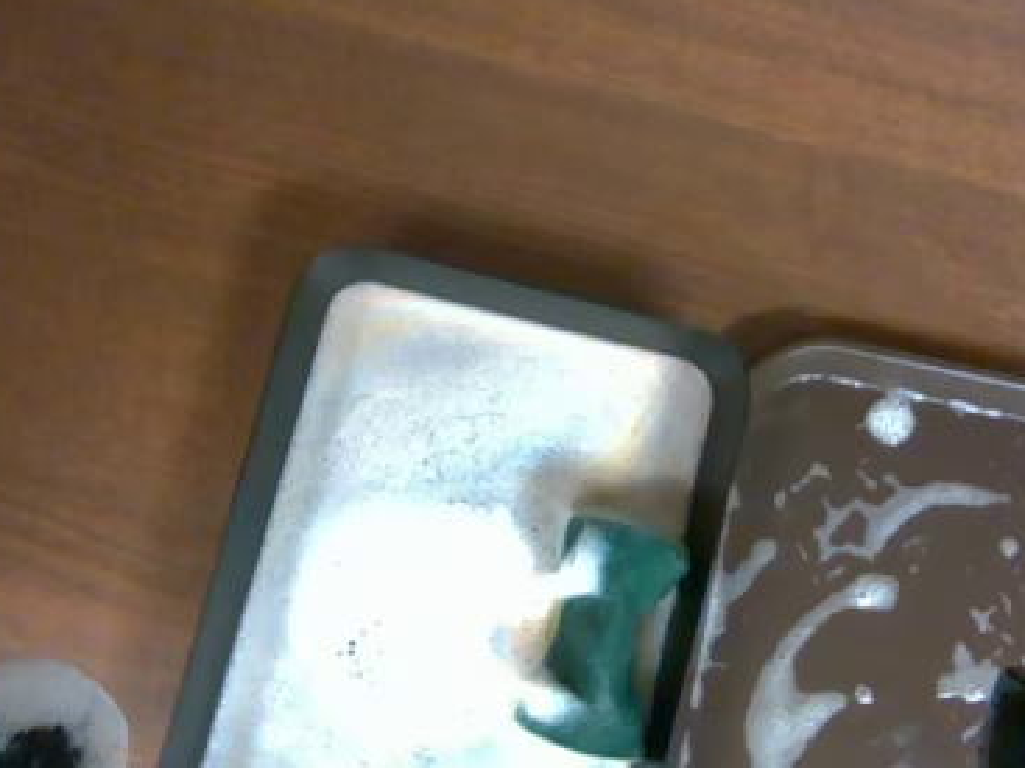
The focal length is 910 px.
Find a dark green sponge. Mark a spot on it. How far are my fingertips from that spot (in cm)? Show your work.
Where the fingertips would meet: at (537, 724), depth ≈ 9.5 cm
Dark green sponge: at (638, 557), depth ≈ 35.9 cm
Forward = object depth - fingertip depth = 35.9 - 9.5 = 26.4 cm
Right of the fingertips ≈ 3.7 cm
Down from the fingertips ≈ 2.7 cm
Distance = √(forward² + right² + down²) = √(26.4² + 3.7² + 2.7²) = 26.8 cm
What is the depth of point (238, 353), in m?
0.399
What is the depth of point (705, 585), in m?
0.373
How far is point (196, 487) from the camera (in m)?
0.391
